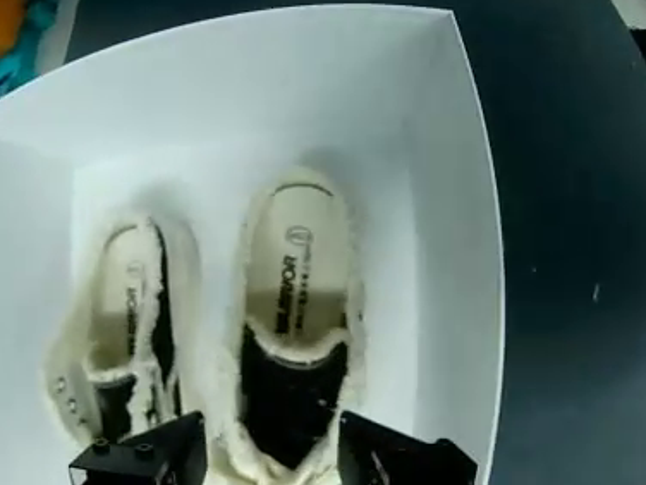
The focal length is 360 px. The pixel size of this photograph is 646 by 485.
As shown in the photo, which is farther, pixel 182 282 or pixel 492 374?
pixel 182 282

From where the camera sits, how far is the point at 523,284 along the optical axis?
0.26m

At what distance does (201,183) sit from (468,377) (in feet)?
0.74

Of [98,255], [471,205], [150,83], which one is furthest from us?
[98,255]

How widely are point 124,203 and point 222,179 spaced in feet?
0.29

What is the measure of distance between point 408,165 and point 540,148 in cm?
12.9

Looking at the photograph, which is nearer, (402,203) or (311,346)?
(311,346)

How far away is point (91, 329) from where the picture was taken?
211mm

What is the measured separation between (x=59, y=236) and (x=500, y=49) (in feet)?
1.41

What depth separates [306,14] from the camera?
0.442 ft

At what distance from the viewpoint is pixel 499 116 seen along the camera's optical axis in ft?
0.89

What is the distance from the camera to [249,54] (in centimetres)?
16.2

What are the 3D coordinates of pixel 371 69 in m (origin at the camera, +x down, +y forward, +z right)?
(-0.096, 0.184, 0.029)

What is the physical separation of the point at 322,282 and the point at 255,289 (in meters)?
0.04

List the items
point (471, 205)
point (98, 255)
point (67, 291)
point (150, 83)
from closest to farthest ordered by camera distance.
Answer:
1. point (471, 205)
2. point (150, 83)
3. point (98, 255)
4. point (67, 291)

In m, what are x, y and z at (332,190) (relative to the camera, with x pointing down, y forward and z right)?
(-0.034, 0.232, 0.006)

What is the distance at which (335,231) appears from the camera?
0.765 ft

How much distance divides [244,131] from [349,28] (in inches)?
5.35

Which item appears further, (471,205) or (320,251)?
(320,251)

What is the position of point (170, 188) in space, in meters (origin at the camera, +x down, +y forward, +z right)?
(-0.045, 0.267, -0.118)

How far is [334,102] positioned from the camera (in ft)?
0.74

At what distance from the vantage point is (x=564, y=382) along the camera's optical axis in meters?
0.25

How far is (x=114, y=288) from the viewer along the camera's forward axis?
0.766 feet
